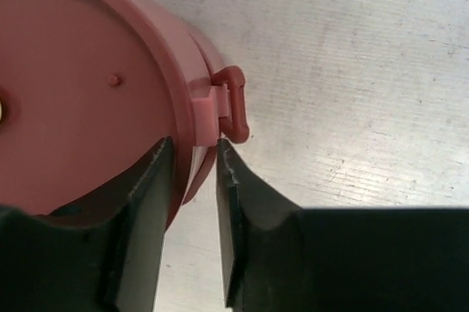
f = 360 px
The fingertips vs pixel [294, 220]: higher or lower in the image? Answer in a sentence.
In the image, the fingertips appear higher than pixel [294, 220].

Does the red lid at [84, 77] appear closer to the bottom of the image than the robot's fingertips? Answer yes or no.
No.

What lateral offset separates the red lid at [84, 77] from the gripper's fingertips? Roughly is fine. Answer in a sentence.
I need to move sideways to line up with the red lid at [84, 77], and the move is 5 centimetres to the left.

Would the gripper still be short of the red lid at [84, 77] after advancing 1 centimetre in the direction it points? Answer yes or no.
Yes

